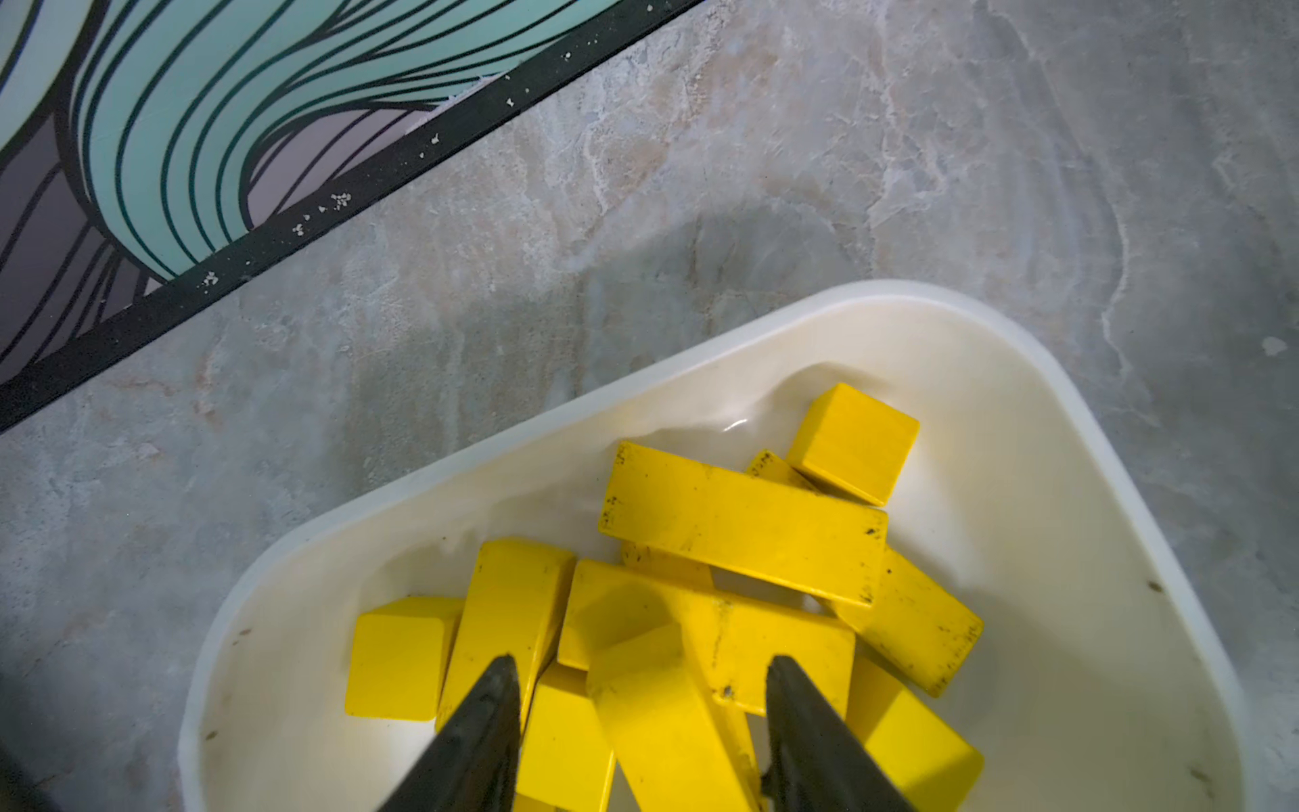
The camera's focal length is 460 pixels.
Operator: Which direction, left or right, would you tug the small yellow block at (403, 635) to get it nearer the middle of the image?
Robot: Right.
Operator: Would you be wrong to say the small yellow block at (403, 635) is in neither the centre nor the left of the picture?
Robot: Yes.
